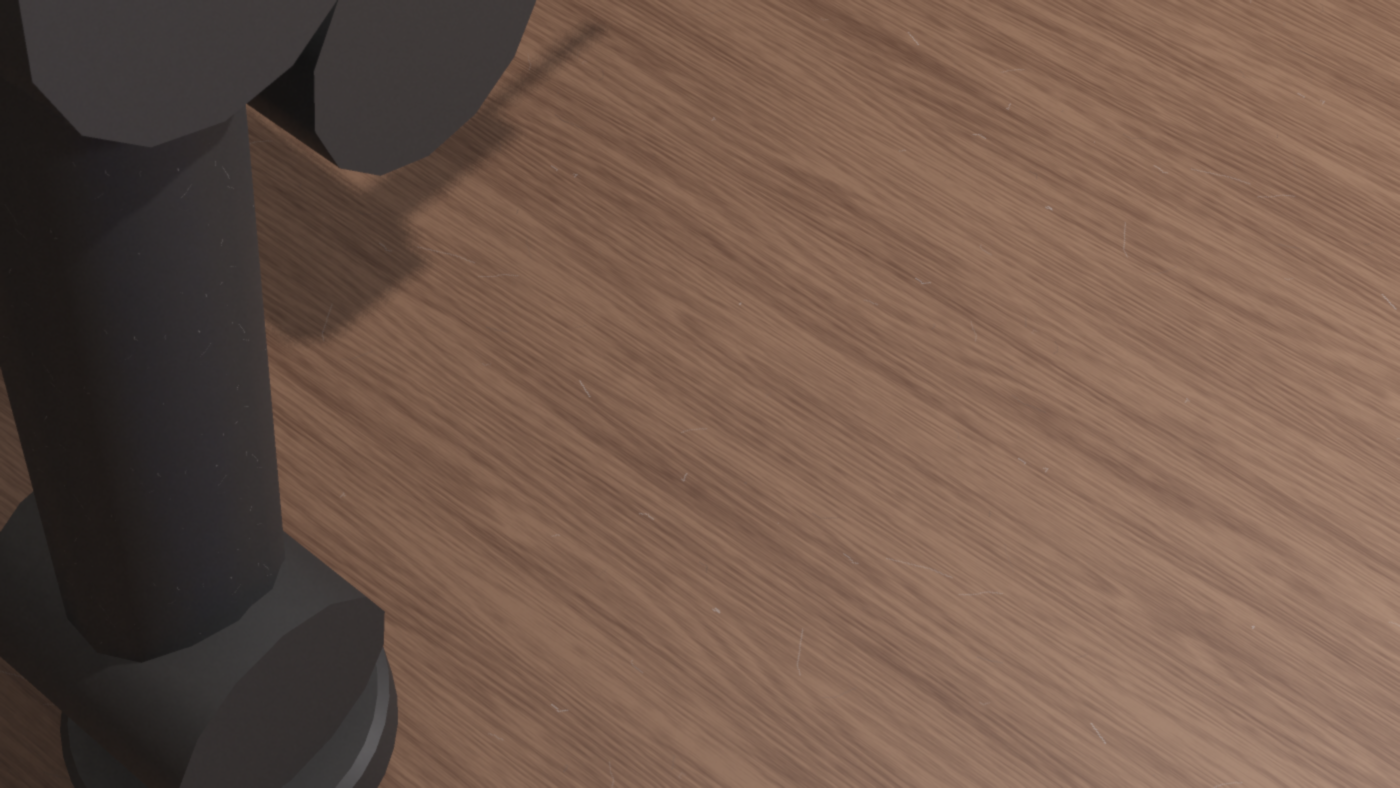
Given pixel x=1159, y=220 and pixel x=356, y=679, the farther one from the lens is pixel x=1159, y=220.
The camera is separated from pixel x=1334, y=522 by 78.2 cm.
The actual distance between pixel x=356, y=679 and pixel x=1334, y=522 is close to 42.9 cm.
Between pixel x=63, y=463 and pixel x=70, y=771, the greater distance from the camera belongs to pixel x=70, y=771.
